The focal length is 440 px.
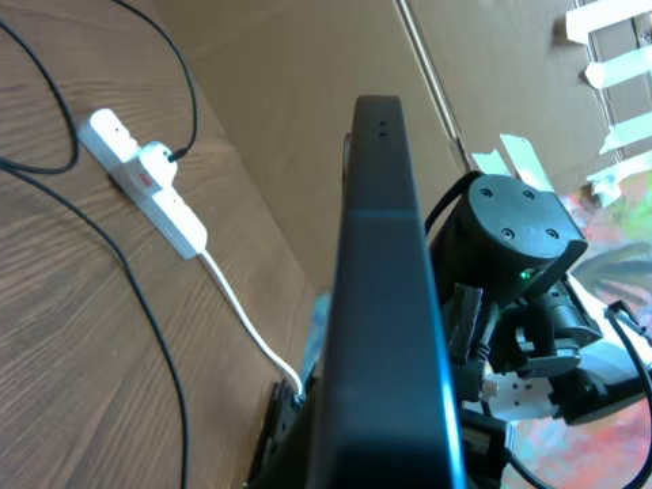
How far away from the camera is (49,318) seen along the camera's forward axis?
37.3 cm

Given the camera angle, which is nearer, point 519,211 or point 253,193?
point 519,211

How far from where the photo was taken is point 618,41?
837 mm

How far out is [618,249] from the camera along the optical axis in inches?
39.41

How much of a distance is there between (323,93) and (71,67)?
1.606ft

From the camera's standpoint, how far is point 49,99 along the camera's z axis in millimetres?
486

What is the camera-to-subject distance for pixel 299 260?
1062 mm

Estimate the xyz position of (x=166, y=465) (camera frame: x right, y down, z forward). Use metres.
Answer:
(-0.149, 0.207, 0.419)

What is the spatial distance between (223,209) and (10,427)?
512mm

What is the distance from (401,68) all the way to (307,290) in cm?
52.0

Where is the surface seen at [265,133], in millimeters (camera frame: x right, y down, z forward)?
(-129, -238, 960)

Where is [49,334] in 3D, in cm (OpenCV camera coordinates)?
(-22.3, 7.3, 36.7)

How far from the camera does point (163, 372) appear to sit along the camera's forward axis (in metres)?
0.468

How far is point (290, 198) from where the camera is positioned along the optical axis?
101.0 cm

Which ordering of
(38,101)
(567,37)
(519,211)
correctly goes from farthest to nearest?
(567,37), (38,101), (519,211)

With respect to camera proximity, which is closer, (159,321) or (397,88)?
(159,321)

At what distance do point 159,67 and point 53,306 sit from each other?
543 millimetres

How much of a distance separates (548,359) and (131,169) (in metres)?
0.467

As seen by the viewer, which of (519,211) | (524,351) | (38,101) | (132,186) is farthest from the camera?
(132,186)

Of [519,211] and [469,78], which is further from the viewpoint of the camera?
[469,78]

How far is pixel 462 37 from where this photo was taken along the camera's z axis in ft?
2.807

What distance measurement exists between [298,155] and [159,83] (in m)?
0.316

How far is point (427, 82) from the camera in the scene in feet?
2.928
